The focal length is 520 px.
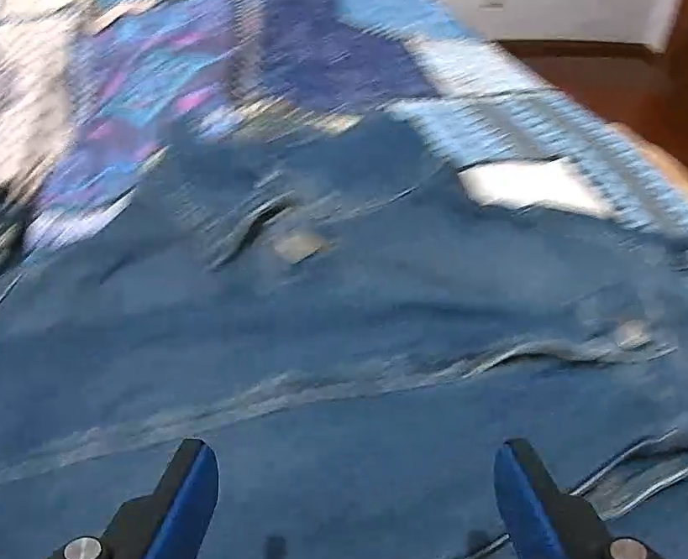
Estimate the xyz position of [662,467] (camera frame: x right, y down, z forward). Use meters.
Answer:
(0.150, 0.087, 0.198)

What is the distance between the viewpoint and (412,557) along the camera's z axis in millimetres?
179

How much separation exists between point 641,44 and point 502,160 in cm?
204.8

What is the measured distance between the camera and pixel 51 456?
0.205 metres

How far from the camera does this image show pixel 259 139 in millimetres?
314

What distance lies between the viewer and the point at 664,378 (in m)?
0.231

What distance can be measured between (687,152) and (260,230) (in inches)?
65.28

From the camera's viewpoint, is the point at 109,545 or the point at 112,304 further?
the point at 112,304

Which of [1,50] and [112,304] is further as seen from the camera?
[1,50]

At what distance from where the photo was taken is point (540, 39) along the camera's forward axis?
168.6 centimetres

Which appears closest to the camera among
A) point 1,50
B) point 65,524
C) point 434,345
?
point 65,524

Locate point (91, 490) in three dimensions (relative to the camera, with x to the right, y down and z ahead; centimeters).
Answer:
(-11.2, 9.0, 19.3)

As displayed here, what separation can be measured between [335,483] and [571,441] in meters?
0.106

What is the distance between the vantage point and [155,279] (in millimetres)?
262

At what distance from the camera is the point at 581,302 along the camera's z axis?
0.274m

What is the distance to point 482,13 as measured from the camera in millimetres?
1540

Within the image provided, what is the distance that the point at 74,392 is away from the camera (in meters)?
0.226

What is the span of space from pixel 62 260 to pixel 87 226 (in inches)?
3.82

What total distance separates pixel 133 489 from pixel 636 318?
0.907ft

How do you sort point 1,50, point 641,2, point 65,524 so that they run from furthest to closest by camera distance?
point 641,2 > point 1,50 > point 65,524

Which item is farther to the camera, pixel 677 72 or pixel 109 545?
pixel 677 72

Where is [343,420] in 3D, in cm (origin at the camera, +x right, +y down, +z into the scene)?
(0.0, 6.0, 21.5)

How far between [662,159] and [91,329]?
1.521 feet
